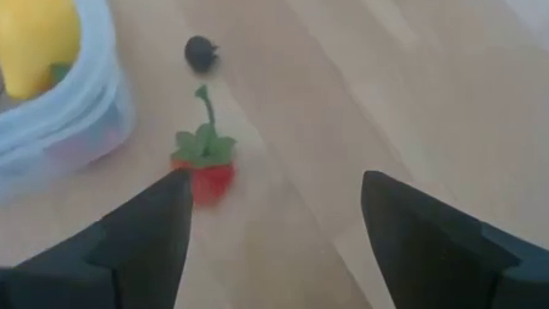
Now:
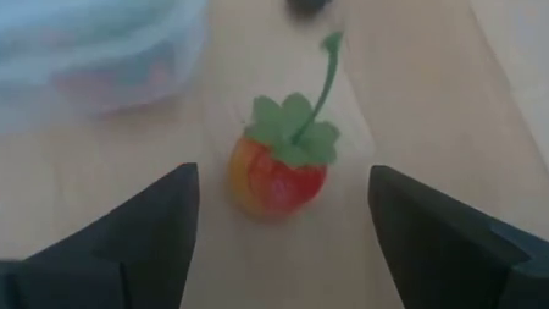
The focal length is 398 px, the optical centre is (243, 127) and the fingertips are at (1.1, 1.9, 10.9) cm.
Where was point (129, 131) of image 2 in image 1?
[98, 175]
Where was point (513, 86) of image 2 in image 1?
[348, 81]
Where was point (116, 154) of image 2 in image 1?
[92, 192]
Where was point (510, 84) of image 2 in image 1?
[346, 80]
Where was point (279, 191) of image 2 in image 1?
[203, 187]
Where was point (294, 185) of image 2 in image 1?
[210, 181]
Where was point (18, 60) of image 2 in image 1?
[17, 145]
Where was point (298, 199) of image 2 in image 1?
[219, 189]
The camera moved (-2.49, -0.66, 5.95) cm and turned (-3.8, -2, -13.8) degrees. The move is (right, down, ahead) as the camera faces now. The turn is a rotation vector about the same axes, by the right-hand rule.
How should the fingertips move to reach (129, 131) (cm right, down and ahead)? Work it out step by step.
Same point in image 1: (98, 175)
Lens distortion: small, but the point shifts too little to triangulate reliably
Depth: about 12.2 cm
Right of the camera = (x - centre x) * depth / focal length = (129 - 243) * 12.2 / 398 = -3.5 cm
Down from the camera = (y - centre y) * depth / focal length = (131 - 127) * 12.2 / 398 = 0.1 cm
Offset = (right, down, depth) - fingertips = (-3.5, 0.1, 12.2) - (1.1, 1.9, 10.9) = (-4.6, -1.8, 1.3) cm
If I closed now, would that point be between the fingertips? no
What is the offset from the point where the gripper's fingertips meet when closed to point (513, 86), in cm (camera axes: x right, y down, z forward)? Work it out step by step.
Same point in image 1: (348, 81)
Lens distortion: small
Corrected for the turn = (348, 81) rotated by (3.8, 2, 13.8) degrees = (375, 82)
Disparity in x = 375 - 513 = -138 px
Pixels from centre = 375 - 243 = 132 px
Depth = (focal length * move right - pixels from centre * move ahead) / disparity = (398 * (-2.49) - 132 * 5.95) / (-138) = (-991.02 - 785.4) / (-138) = -1776.42 / (-138) = 12.9 cm
Right of the camera: about 8.9 cm
Down from the camera: about -1.4 cm
Offset = (right, down, depth) - fingertips = (8.9, -1.4, 12.9) - (1.1, 1.9, 10.9) = (7.8, -3.3, 2.0) cm
If I closed now, would that point be between the fingertips? no
